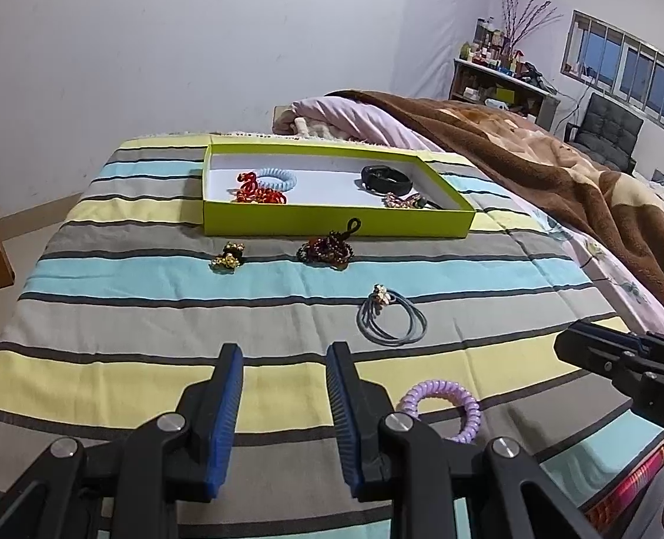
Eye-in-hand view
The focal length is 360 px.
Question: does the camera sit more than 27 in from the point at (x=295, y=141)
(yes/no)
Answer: No

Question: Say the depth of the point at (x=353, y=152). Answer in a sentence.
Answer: The estimated depth of the point at (x=353, y=152) from the camera is 0.447 m.

